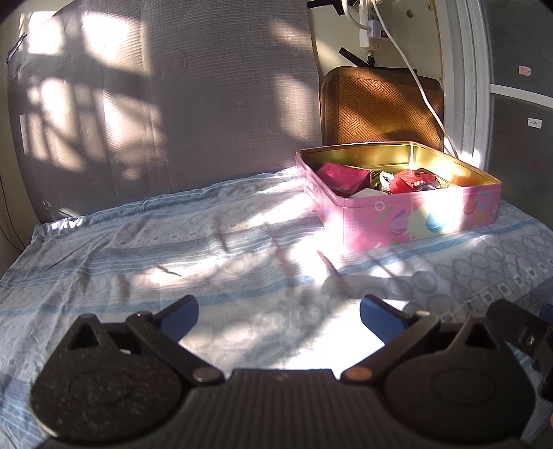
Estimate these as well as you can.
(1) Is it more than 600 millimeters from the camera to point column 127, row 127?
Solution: no
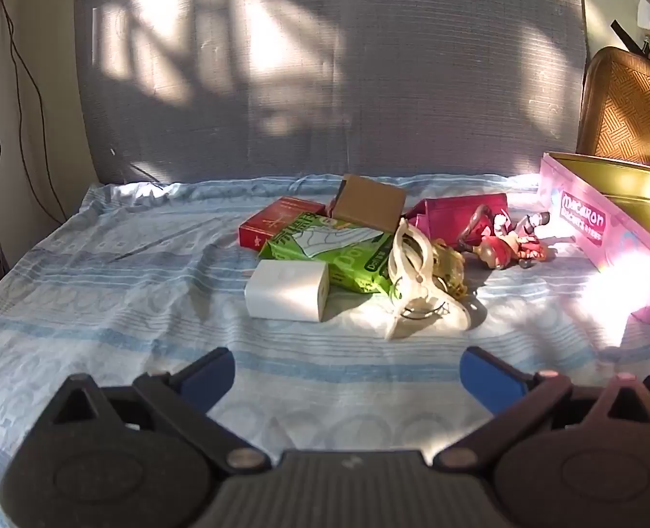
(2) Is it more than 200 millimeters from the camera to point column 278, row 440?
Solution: no
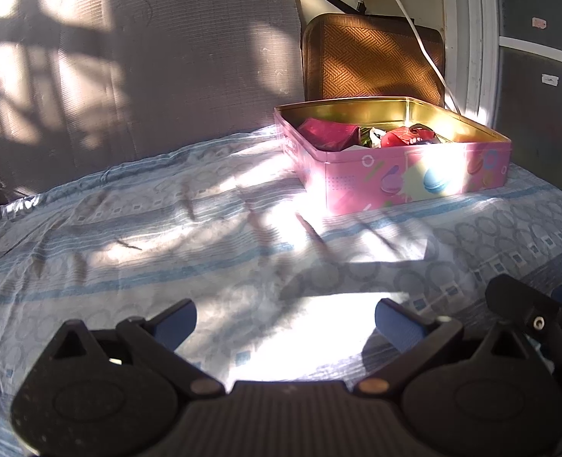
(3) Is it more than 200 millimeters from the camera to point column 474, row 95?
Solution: yes
